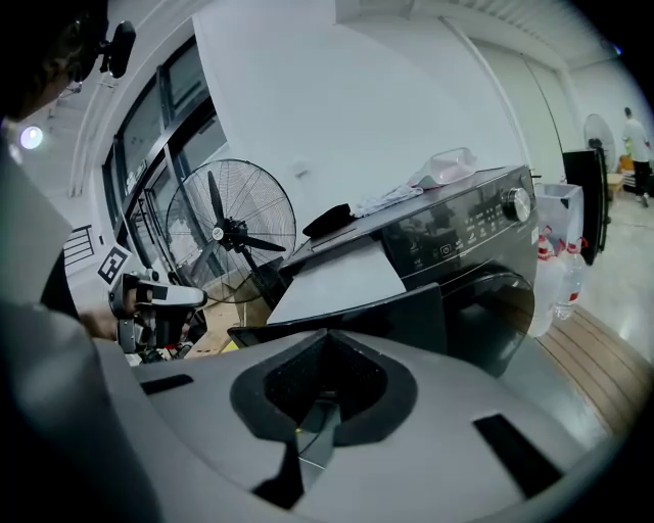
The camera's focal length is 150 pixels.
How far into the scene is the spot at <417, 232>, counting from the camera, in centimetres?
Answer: Approximately 21.8 centimetres.
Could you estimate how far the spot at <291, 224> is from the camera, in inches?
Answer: It's 30.7 inches away.
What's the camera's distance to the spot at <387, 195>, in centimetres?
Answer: The depth is 44.3 centimetres.
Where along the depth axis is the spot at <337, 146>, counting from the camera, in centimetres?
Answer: The depth is 84.3 centimetres.
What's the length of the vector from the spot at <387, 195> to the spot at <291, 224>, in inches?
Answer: They're about 19.9 inches apart.
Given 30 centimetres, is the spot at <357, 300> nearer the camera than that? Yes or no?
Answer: yes
